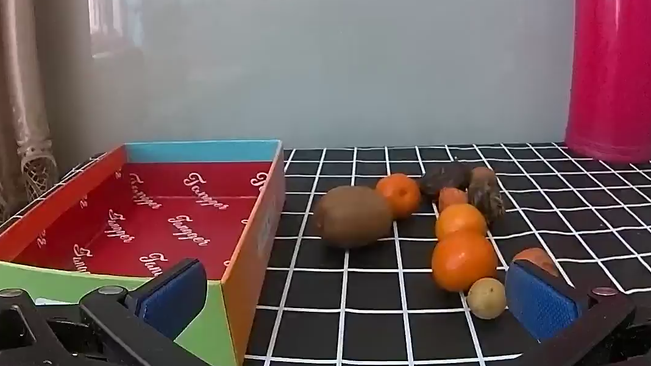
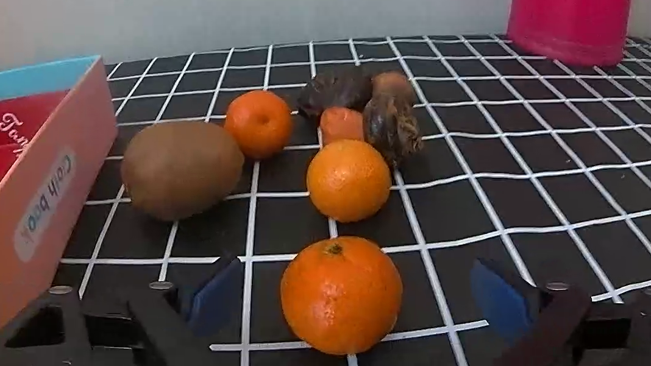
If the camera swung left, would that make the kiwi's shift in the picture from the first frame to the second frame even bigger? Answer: No.
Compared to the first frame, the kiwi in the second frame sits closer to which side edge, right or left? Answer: Left.
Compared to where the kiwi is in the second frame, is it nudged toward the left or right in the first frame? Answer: Right.
